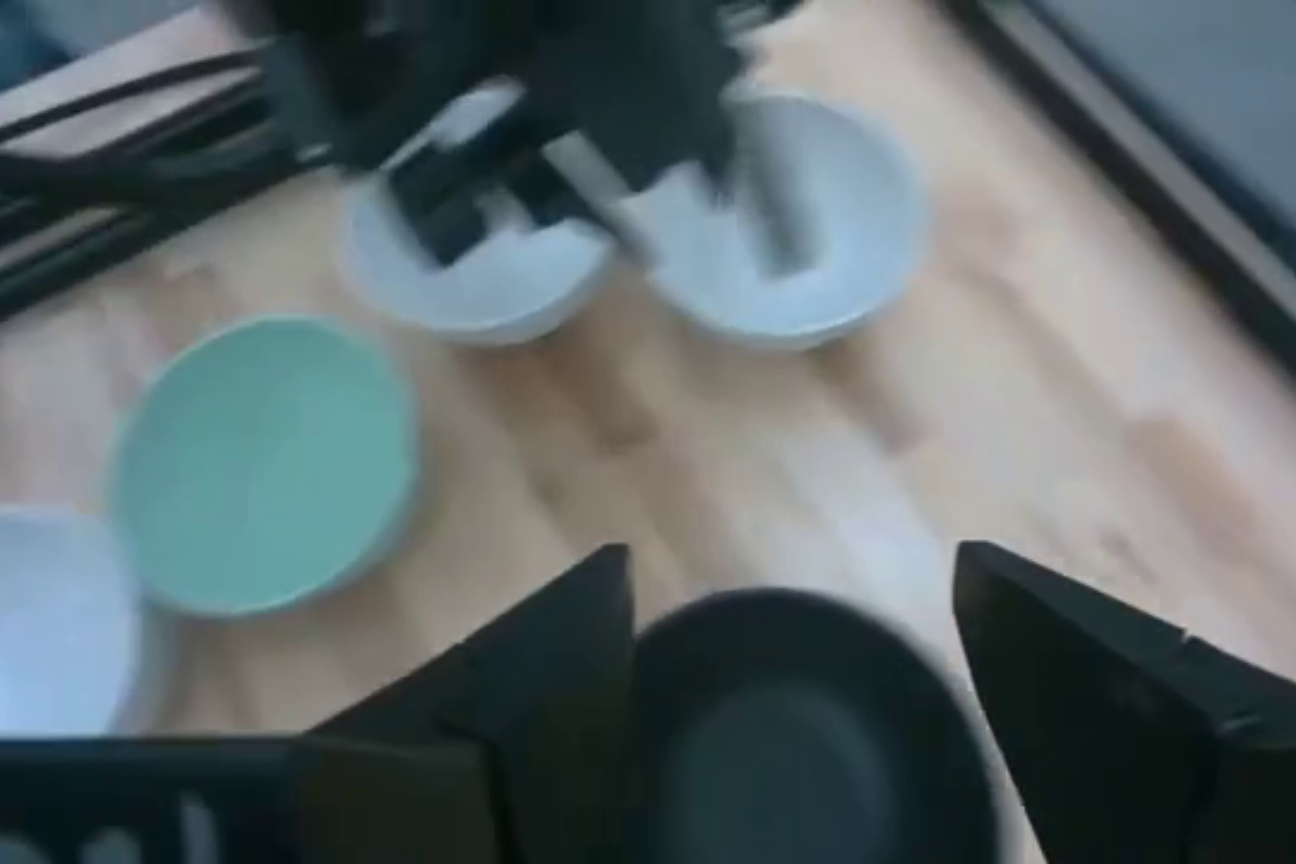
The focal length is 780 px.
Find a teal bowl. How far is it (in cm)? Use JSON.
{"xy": [267, 457], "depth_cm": 42.4}
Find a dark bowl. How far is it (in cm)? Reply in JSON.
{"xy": [805, 742], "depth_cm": 31.9}
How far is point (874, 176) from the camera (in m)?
0.438
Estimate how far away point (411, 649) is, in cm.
41.3
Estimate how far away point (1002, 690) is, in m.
0.093
